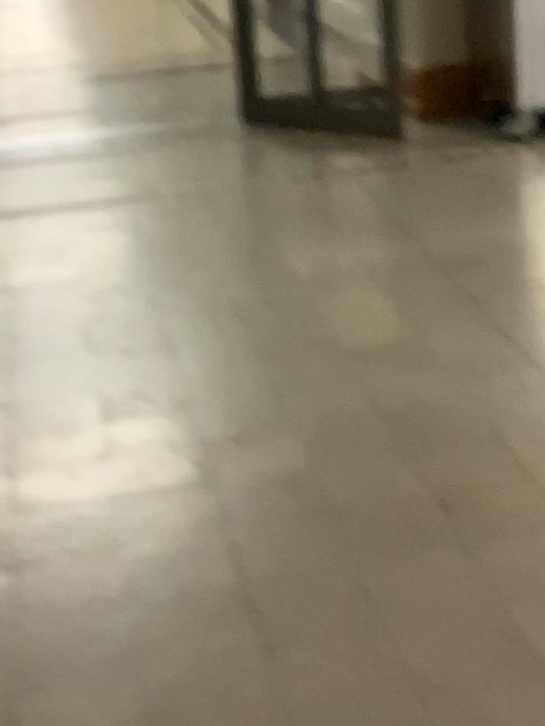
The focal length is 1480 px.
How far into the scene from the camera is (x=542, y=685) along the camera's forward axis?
7.65ft

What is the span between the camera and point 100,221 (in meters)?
4.86

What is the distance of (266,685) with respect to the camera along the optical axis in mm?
2400

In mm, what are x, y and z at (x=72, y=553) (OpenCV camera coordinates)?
(-369, 348, 2835)

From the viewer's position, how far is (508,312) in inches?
150

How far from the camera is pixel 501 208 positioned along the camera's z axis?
15.2 ft

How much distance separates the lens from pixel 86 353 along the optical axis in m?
3.81

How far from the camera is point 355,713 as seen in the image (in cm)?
232

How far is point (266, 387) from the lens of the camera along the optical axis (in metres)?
3.51

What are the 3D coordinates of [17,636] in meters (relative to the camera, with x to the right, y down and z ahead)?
(-0.43, 0.45, 2.59)

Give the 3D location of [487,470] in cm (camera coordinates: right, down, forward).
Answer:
(43, 21, 300)

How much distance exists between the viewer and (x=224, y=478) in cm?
309
